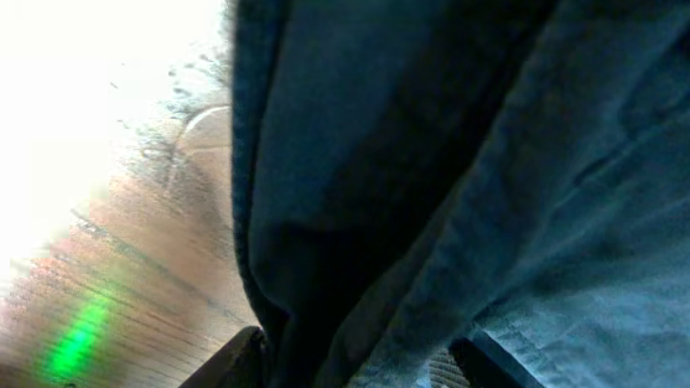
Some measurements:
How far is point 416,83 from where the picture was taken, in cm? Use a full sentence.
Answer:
From the viewpoint of this photo, point 416,83 is 6.8 centimetres away.
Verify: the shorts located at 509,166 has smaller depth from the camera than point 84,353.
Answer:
yep
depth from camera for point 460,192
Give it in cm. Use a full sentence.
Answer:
In this image, the depth of point 460,192 is roughly 7.9 centimetres.
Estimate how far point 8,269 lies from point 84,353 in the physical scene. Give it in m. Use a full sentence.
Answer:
The 3D distance between point 84,353 and point 8,269 comes to 0.044 metres.
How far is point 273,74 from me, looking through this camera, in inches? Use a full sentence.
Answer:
Point 273,74 appears at a camera distance of 2.6 inches.
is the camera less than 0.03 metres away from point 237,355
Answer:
nope
